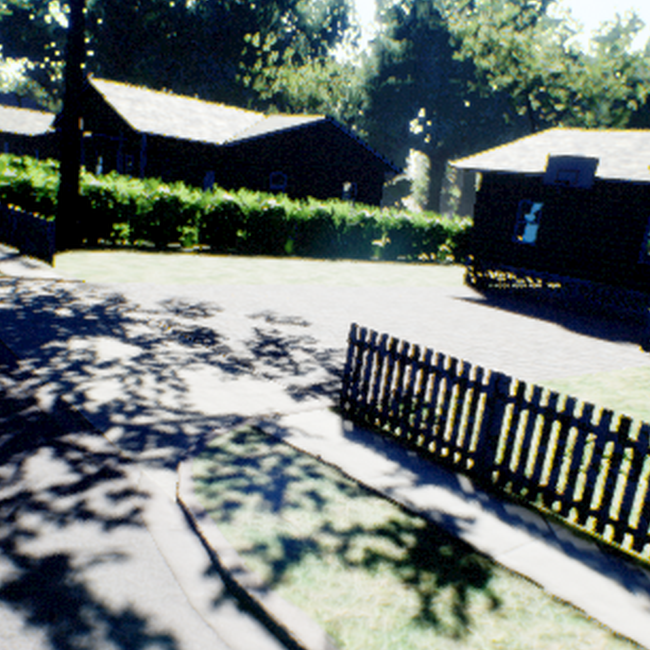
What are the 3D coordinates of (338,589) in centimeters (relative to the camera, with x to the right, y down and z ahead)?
(10, 200, 500)

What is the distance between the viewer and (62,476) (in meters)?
6.45

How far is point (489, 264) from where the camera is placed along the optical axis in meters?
26.9

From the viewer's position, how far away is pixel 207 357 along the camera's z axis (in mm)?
11430

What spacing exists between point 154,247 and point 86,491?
21511 mm

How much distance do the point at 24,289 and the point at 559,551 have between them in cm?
1274

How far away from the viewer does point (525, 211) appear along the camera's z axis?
2951cm

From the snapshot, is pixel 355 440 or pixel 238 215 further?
pixel 238 215

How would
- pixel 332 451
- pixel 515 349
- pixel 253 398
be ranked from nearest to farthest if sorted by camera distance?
1. pixel 332 451
2. pixel 253 398
3. pixel 515 349

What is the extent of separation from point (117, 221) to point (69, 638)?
903 inches

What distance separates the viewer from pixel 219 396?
9.36 m

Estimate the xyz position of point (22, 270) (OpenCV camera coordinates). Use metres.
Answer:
(-7.57, -1.30, 17.13)

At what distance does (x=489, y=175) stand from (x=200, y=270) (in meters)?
12.3

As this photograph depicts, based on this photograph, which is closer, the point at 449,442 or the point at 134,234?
the point at 449,442

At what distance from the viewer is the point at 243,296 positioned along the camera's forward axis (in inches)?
713

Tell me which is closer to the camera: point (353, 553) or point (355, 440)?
point (353, 553)

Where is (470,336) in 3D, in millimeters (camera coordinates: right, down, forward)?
(3530, 328, 16503)

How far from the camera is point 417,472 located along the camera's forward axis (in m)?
7.43

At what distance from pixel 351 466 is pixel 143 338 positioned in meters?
6.01

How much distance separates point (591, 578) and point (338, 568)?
219 cm

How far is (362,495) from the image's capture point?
21.9 ft

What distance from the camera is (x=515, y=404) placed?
7.25 m

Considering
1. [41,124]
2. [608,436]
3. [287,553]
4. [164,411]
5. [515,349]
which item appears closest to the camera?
[287,553]
